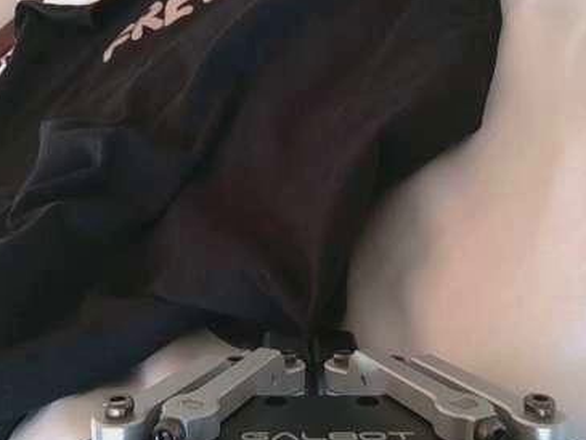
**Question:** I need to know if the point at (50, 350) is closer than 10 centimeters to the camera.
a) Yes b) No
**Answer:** b)

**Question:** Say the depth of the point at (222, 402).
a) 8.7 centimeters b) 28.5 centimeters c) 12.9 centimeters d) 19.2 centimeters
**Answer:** c)

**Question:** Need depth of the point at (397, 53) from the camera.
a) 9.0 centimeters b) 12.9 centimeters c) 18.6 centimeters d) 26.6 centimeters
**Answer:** d)

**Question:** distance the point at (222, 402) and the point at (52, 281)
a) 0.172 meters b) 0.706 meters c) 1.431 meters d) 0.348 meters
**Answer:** a)

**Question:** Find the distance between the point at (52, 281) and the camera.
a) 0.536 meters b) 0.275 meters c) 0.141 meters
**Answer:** b)

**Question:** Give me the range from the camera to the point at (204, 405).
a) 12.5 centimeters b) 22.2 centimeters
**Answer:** a)

